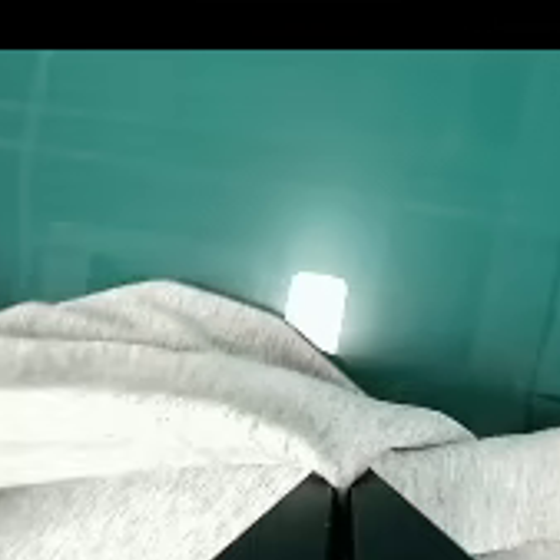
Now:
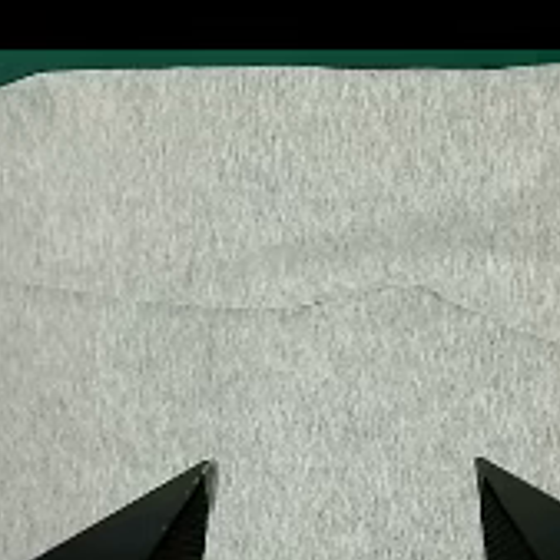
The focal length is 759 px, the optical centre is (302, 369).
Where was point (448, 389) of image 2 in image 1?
out of view
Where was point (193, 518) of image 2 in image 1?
on the gripper
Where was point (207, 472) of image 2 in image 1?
on the gripper
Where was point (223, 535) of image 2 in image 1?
out of view
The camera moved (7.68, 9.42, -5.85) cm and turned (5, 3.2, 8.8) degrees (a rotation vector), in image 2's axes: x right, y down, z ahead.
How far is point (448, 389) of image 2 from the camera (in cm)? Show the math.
In image 1: out of view, so can't triangulate
Depth ≈ 33.4 cm
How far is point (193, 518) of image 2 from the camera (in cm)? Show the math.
In image 1: it moves with the camera, so can't triangulate
Depth ≈ 14.9 cm
